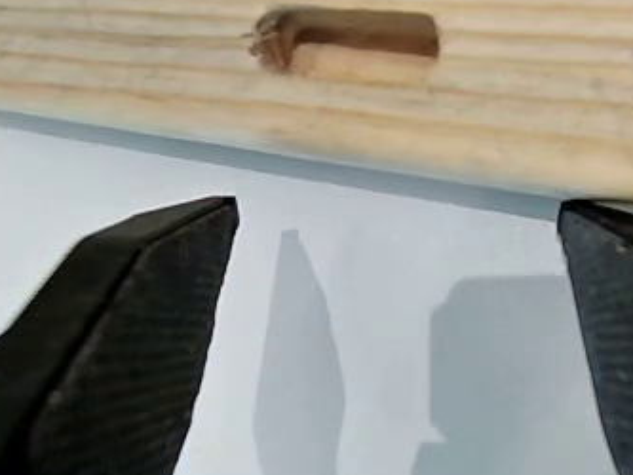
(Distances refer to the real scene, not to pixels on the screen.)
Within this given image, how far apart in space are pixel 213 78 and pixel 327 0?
27 mm

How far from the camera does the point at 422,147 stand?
9.3 cm

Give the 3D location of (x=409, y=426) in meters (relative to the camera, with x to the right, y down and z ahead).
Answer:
(0.018, 0.036, 0.111)

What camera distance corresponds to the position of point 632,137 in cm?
7.8

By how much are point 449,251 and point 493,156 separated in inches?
0.94

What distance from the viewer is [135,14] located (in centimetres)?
12.0

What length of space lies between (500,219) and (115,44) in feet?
0.279

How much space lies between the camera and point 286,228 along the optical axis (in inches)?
4.83

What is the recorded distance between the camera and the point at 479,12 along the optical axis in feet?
0.287

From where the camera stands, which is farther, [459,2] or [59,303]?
[459,2]

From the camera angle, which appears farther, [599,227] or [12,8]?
[12,8]

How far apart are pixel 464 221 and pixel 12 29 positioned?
10.8 centimetres

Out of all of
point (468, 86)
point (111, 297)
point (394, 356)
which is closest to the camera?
point (111, 297)

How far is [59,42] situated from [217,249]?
0.221 ft

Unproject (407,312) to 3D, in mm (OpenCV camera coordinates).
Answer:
(18, 14, 110)

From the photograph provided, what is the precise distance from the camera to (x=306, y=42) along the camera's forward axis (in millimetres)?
109

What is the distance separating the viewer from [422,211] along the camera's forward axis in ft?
0.354

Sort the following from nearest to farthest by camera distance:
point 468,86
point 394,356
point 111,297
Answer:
point 111,297 < point 468,86 < point 394,356

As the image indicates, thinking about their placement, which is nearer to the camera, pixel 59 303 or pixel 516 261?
pixel 59 303

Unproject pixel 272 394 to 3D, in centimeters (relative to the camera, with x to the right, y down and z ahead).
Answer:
(-0.9, 3.3, 12.5)

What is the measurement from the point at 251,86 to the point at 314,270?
39 mm

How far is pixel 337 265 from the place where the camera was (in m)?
0.117

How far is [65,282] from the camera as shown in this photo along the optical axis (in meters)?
0.071
